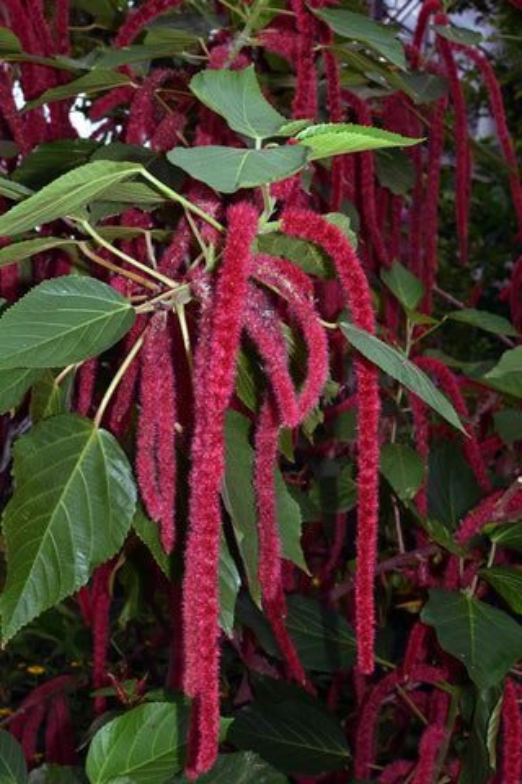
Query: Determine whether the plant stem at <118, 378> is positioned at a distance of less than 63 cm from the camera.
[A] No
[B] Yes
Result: [A]
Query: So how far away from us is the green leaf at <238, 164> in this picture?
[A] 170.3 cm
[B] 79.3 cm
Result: [B]
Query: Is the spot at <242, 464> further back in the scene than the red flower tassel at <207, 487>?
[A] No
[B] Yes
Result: [B]
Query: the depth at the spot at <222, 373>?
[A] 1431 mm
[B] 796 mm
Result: [B]
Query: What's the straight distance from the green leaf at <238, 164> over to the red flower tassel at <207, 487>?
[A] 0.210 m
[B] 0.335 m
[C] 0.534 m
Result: [A]
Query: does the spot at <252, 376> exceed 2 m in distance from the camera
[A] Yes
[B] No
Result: [B]
